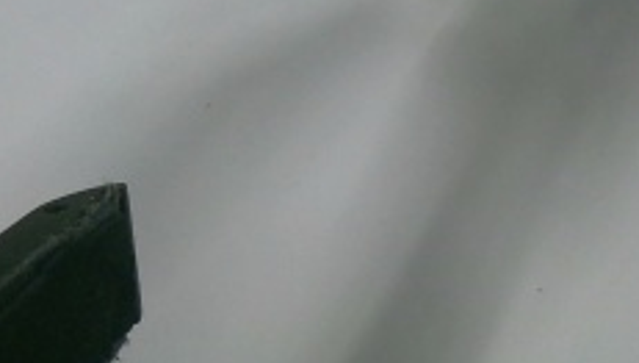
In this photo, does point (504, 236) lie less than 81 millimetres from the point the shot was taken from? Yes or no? No
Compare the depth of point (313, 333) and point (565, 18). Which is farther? point (565, 18)
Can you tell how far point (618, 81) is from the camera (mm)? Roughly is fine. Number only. 219
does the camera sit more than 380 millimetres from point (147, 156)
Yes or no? No
